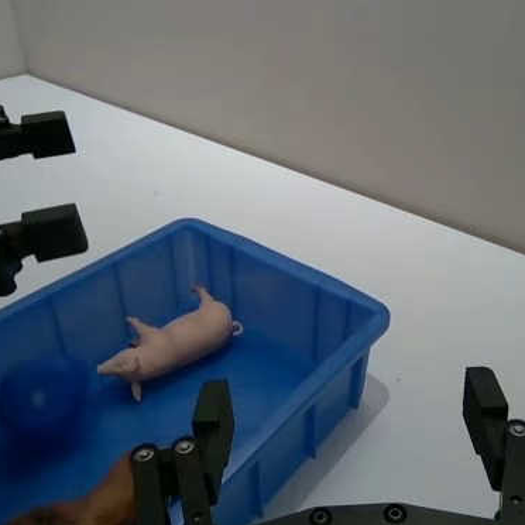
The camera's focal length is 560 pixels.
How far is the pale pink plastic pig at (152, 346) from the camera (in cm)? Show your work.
Actual size: about 8.7 cm
Opposite edges: (111, 374), (221, 302)
Size in pixels = sqrt((221 - 111)^2 + (374 - 302)^2) = 131 px
Distance = focal length * actual size / size in pixels = 560 * 8.7 / 131 = 37.2 cm
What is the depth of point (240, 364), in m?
0.38
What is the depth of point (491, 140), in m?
0.51
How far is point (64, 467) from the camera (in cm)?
30.9
